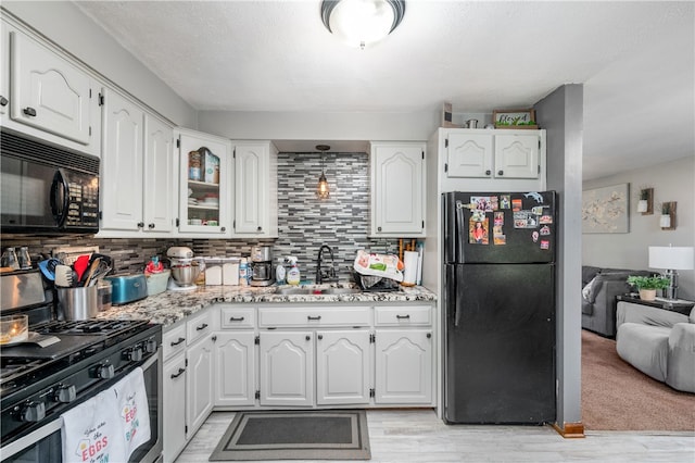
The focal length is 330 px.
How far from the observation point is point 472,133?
96.8 inches

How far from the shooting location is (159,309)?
192 cm

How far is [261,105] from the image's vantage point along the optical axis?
8.70 feet

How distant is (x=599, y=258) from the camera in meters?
5.67

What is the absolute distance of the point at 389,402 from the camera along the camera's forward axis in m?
2.44

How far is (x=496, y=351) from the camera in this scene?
2.27 meters

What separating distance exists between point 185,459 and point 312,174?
229 cm

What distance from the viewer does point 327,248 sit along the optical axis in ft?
10.1

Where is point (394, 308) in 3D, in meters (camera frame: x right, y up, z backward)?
(0.35, -0.56, -2.44)

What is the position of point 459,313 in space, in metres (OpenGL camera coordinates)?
(0.77, -0.56, -2.27)

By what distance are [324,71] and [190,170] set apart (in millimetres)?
1261

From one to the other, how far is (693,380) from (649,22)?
9.40 feet

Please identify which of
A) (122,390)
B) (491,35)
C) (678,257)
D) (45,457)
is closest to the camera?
(45,457)

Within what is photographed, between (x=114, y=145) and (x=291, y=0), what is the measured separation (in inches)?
47.0

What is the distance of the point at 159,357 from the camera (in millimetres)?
1657

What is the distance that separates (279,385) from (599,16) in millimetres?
2821

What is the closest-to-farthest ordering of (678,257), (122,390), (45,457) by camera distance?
(45,457)
(122,390)
(678,257)

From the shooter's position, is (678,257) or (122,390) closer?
(122,390)

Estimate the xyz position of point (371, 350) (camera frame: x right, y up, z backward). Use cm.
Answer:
(18, -87, -243)

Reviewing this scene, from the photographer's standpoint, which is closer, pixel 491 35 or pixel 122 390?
pixel 122 390

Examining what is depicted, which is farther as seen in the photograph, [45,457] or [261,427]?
[261,427]

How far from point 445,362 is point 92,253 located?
2.30 m

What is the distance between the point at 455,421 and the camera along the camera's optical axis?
7.48ft
